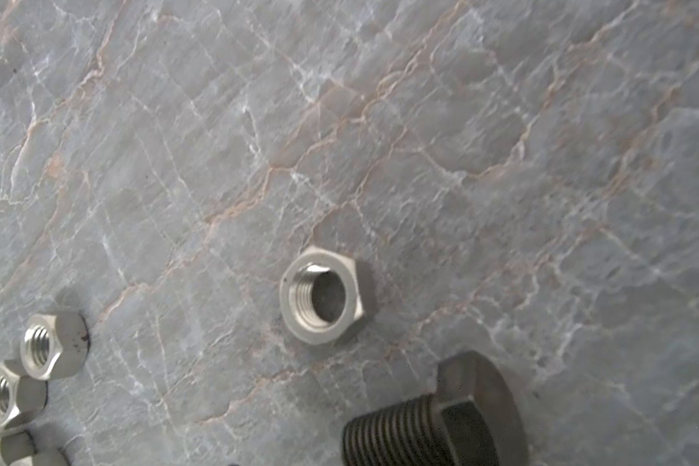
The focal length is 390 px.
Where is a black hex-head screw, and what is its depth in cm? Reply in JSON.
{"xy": [456, 429], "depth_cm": 8.3}
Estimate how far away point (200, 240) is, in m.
0.135
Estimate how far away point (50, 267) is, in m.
0.170
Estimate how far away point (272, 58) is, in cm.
12.7
